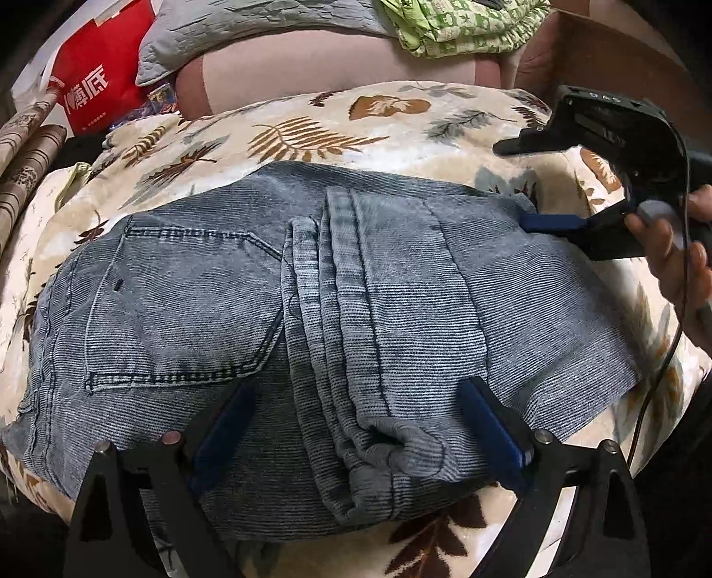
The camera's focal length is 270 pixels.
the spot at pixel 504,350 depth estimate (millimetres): 109
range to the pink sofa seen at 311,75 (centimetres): 42
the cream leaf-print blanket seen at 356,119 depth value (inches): 12
